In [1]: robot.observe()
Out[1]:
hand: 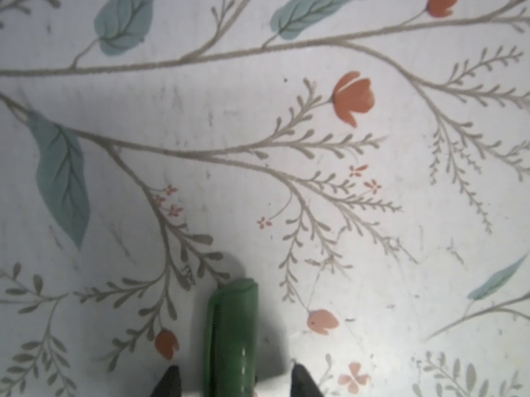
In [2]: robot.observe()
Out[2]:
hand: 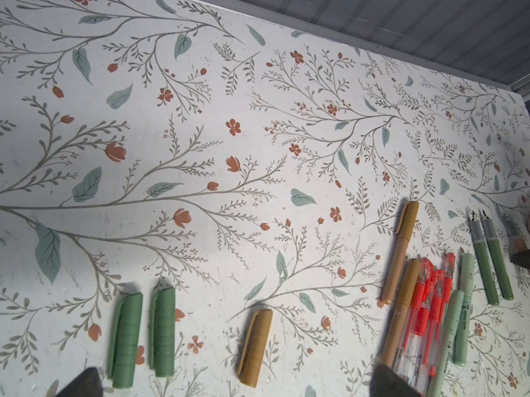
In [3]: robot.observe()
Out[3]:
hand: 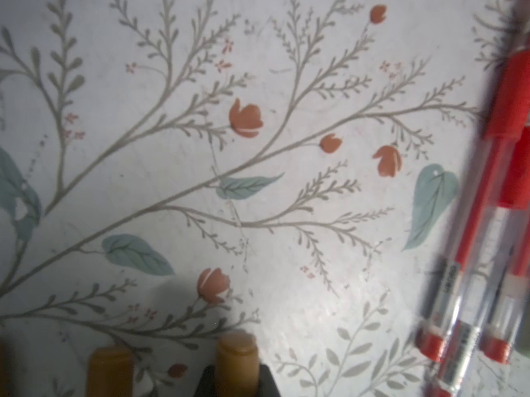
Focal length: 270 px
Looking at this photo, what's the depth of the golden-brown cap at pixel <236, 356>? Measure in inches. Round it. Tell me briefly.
About 3 inches from the camera.
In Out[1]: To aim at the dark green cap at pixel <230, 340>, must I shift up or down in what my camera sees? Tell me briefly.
Shift up.
